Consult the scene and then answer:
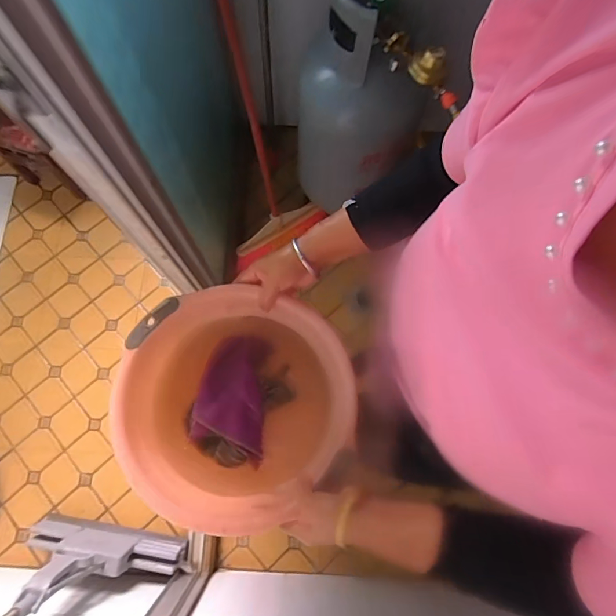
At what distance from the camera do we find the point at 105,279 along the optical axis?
4.283 feet

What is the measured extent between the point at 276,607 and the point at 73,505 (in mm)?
650

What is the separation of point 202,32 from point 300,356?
0.848 m

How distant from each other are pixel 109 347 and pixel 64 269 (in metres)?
0.326

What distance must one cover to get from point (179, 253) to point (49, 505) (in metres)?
0.941

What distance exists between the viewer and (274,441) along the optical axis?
54.9 centimetres

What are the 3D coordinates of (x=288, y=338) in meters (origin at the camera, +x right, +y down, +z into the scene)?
(-0.030, 0.045, 0.585)

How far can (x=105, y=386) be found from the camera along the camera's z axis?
1.203 m

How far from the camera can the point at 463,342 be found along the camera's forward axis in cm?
28.2

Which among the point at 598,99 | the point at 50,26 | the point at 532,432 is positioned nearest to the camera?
the point at 598,99

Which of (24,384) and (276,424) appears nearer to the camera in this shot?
(276,424)

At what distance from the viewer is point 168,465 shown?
502mm

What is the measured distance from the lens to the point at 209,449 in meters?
0.529

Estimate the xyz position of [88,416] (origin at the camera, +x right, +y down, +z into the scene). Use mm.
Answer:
(-663, 327, 1183)

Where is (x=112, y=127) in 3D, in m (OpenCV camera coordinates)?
(-0.215, -0.198, 0.432)

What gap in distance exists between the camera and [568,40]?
194 millimetres

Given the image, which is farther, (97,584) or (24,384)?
(24,384)

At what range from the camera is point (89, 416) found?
1183 millimetres

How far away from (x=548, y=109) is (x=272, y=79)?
1285mm

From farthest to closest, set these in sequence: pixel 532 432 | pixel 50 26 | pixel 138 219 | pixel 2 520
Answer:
1. pixel 2 520
2. pixel 138 219
3. pixel 50 26
4. pixel 532 432

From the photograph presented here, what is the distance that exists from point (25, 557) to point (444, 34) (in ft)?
6.023

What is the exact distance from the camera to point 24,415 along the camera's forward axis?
1.187 m
